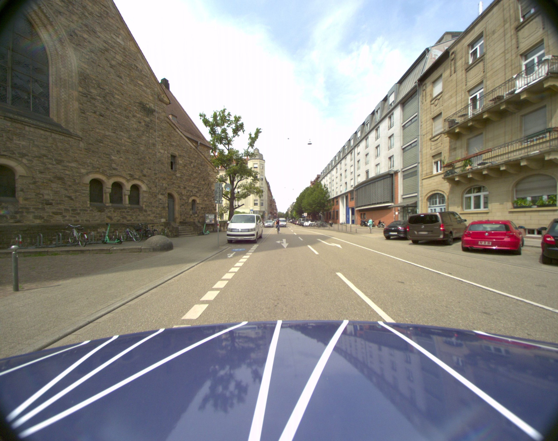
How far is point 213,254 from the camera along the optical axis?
30.9 feet

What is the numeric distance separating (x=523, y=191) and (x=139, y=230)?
23.1m

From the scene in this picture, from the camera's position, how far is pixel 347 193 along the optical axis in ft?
146

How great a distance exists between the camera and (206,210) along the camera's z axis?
20.3m

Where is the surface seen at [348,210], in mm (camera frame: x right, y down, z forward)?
(15385, -2750, 43875)

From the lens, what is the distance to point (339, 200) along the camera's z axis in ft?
162

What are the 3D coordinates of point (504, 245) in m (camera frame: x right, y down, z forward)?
(8.85, 0.88, 7.75)

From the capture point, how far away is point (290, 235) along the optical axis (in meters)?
21.1

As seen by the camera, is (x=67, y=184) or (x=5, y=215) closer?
(x=5, y=215)

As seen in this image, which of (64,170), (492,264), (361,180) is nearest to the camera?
(492,264)

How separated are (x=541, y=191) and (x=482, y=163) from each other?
3.87 meters

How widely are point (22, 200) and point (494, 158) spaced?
26504mm

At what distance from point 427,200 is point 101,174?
1048 inches

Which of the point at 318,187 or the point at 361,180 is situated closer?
the point at 361,180

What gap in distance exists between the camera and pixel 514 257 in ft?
26.0

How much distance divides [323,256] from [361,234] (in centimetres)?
1361

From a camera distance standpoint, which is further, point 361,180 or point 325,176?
point 325,176

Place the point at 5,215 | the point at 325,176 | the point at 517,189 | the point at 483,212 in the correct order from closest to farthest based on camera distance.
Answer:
the point at 5,215 → the point at 517,189 → the point at 483,212 → the point at 325,176

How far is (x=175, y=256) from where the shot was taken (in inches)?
346

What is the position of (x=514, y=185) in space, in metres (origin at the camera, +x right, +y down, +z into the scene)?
(14.31, -2.25, 11.95)

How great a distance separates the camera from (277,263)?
739cm

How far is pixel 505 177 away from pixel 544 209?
2799 mm

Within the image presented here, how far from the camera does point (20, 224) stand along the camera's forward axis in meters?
8.87
